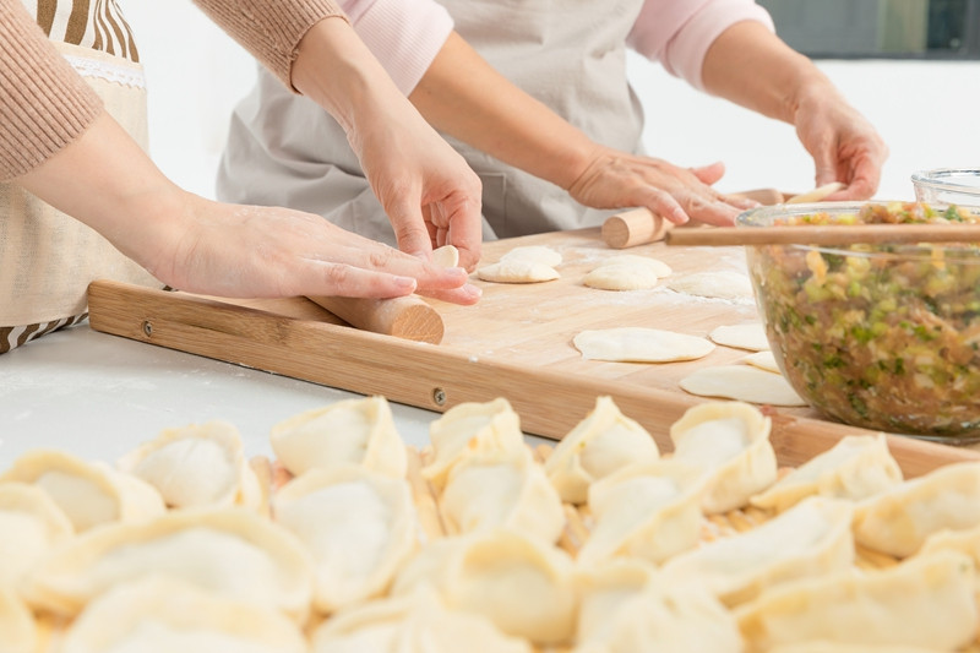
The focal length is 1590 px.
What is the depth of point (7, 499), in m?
0.56
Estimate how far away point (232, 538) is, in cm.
54.0
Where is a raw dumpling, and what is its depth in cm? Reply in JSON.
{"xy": [180, 556], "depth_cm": 52.9}
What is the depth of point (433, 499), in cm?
61.1
